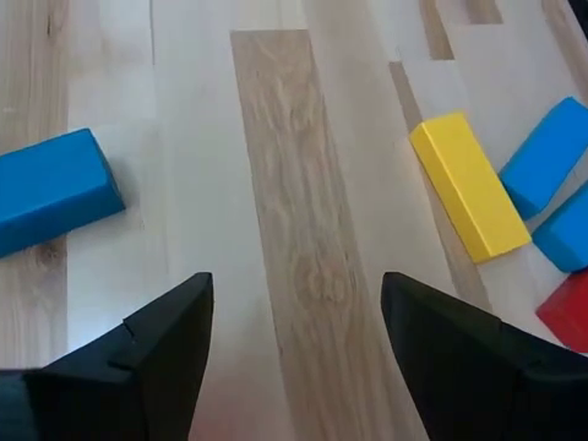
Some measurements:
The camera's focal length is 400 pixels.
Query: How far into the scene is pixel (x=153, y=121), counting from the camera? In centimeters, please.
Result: About 19.6 cm.
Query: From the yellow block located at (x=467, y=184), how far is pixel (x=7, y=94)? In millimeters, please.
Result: Straight line: 231 mm.
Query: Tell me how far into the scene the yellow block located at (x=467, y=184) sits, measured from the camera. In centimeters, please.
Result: About 20.0 cm from the camera.
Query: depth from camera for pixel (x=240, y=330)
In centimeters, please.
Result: Approximately 17.1 cm.
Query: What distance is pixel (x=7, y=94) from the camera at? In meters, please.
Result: 0.185 m.
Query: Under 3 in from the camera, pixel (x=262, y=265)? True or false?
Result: false
